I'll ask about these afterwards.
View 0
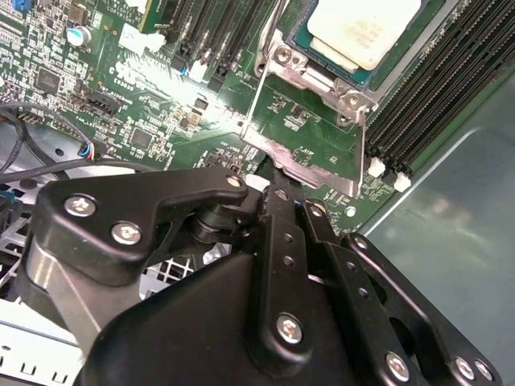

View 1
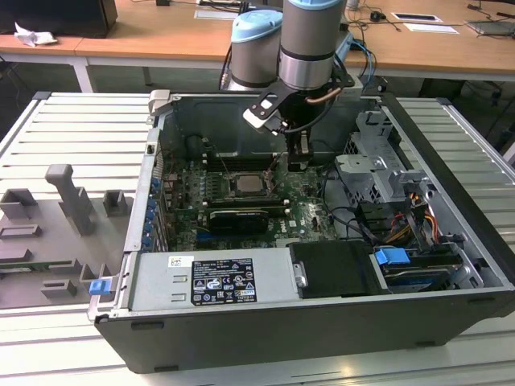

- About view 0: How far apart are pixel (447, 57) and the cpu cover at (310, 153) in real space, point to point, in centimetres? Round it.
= 9
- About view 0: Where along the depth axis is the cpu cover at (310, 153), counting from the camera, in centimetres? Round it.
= 20
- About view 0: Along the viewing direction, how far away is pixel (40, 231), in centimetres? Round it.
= 7
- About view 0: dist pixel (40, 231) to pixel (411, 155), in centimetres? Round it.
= 19
